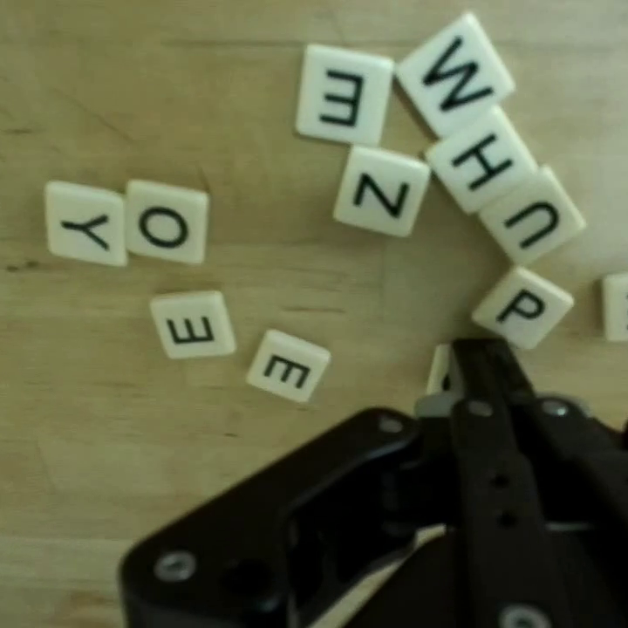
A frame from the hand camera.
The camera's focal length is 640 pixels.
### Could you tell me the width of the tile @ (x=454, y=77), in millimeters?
around 19mm

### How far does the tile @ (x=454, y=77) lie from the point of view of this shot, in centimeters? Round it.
around 13cm

